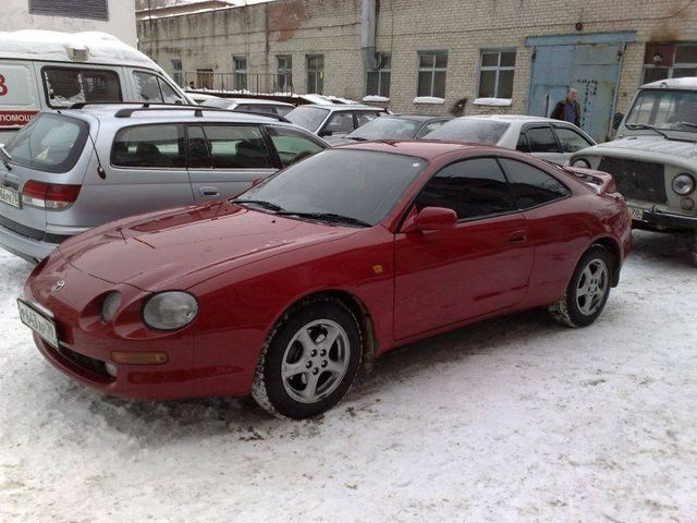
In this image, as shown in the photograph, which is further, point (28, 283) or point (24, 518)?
point (28, 283)

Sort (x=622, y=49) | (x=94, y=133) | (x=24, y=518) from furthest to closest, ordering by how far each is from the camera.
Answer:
(x=622, y=49)
(x=94, y=133)
(x=24, y=518)

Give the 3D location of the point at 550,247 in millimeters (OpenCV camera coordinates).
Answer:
(1426, -96, 4402)

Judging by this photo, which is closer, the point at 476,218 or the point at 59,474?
the point at 59,474

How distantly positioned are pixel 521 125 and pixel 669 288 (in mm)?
3346

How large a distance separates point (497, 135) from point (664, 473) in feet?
20.3

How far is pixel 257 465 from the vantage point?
2.92 m

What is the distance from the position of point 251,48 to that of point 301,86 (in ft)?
12.5

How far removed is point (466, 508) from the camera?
2656mm

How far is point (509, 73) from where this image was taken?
1942cm

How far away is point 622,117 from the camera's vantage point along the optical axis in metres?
9.02

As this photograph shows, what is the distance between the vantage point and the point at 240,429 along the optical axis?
10.6 feet

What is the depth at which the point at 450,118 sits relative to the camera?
9961 millimetres

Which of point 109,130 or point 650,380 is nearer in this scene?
point 650,380

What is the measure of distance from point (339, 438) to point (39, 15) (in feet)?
59.7

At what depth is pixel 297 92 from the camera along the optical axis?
86.9ft

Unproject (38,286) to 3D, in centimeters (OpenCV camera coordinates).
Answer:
(-168, 13, 338)

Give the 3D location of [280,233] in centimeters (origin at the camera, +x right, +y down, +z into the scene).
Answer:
(-38, -15, 348)

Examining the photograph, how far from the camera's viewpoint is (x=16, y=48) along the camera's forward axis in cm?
819

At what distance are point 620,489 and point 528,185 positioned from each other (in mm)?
2275

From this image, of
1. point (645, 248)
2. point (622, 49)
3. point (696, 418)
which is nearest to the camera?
point (696, 418)

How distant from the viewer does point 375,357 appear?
11.8 ft

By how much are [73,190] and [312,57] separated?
73.5 feet
